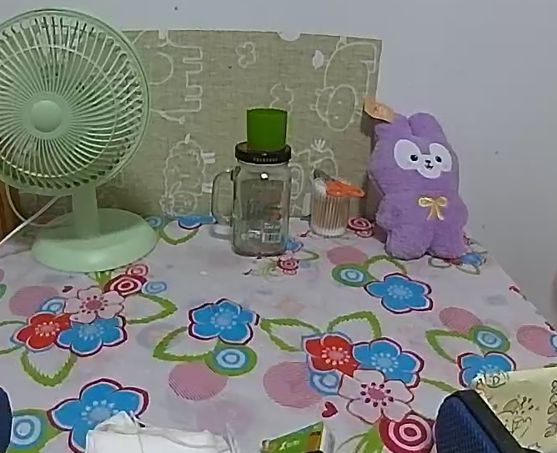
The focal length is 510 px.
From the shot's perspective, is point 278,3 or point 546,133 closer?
point 278,3

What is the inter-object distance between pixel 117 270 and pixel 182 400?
0.253 m

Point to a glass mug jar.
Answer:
[262, 199]

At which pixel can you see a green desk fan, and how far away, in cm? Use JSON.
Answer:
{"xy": [57, 124], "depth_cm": 49.1}

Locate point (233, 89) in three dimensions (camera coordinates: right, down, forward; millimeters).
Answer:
(-63, -200, 730)

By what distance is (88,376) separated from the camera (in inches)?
17.12

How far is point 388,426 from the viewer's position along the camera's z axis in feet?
1.322

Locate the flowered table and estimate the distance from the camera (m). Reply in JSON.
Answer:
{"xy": [216, 324], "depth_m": 0.528}

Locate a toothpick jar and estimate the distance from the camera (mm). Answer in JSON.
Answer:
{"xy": [333, 212], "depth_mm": 733}

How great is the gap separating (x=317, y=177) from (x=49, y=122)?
1.361 feet

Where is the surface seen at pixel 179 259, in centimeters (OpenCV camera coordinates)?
(-12.7, 4.2, 65.5)

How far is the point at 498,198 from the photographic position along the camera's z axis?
0.849 m

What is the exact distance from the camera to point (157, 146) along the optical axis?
2.455 feet

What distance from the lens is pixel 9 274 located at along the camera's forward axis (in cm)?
58.5

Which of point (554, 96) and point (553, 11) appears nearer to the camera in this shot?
point (553, 11)

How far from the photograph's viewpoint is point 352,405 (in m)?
0.427

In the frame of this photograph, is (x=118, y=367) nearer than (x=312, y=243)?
Yes

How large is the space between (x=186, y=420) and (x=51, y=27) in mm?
400

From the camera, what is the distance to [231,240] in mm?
718

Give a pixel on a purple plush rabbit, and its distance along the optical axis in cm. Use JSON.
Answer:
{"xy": [420, 191], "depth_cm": 68.7}

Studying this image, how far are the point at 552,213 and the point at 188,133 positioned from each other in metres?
0.675

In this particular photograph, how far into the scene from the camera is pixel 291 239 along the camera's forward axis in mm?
728
